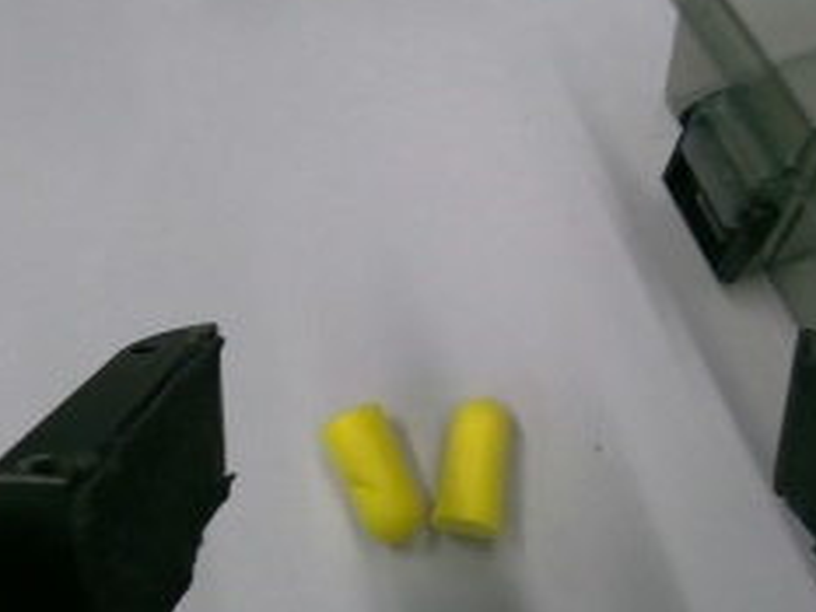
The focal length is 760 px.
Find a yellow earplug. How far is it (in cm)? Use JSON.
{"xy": [358, 431], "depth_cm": 14.0}
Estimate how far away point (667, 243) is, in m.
0.160
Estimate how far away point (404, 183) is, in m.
0.176
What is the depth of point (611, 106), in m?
0.177
